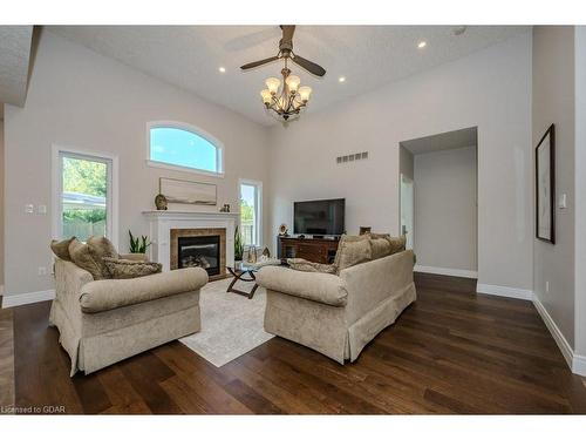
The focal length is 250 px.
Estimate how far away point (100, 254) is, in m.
2.07
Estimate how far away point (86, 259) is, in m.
1.96
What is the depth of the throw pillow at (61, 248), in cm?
236.0
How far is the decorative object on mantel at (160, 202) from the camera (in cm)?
459.0
